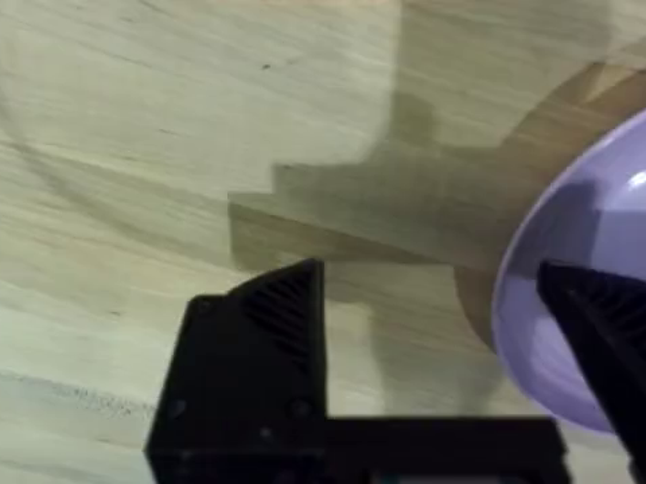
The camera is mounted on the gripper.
Q1. Check which of the spot at pixel x=307, y=19 and the spot at pixel x=390, y=222 is farther from the camera.
A) the spot at pixel x=307, y=19
B) the spot at pixel x=390, y=222
A1. B)

Q2. For the spot at pixel x=595, y=46 and the spot at pixel x=205, y=229, which is farther from the camera?
A) the spot at pixel x=205, y=229
B) the spot at pixel x=595, y=46
A2. A)

Q3. What depth does the camera see the spot at pixel x=290, y=75 at?
A) 34.1 centimeters
B) 17.8 centimeters
C) 9.3 centimeters
D) 65.2 centimeters
A3. B)

Q4. Does the gap between the lens and the spot at pixel x=568, y=106 exceed 13 centimeters?
A) Yes
B) No
A4. A)

Q5. Depth of the spot at pixel x=341, y=296 from the viewer?
A) 37.2 centimeters
B) 22.7 centimeters
A5. B)

Q6. Measure how far the spot at pixel x=568, y=106 and the spot at pixel x=595, y=46 are from each other.
A6. 2.1 centimeters.

